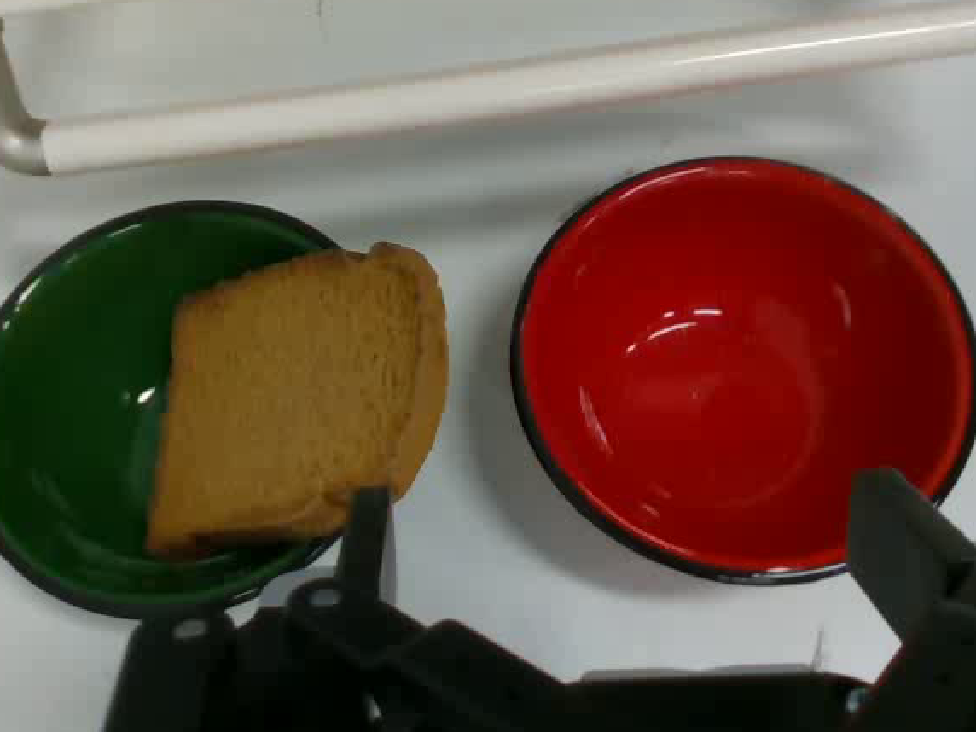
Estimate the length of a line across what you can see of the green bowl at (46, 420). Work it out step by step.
Actual size ≈ 14.6 cm
Opposite edges: (137, 615), (150, 208)
Size in pixels = √((150 - 137)² + (615 - 208)²) = 407 px
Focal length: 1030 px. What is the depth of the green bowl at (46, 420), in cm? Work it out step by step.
Depth = focal length × actual size / size in pixels = 1030 × 14.6 / 407 = 36.9 cm
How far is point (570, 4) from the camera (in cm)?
46.9
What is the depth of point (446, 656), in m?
0.11
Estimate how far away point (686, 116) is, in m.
0.45
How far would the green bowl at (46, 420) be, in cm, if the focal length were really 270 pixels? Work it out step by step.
Depth = focal length × actual size / size in pixels = 270 × 14.6 / 407 = 9.7 cm
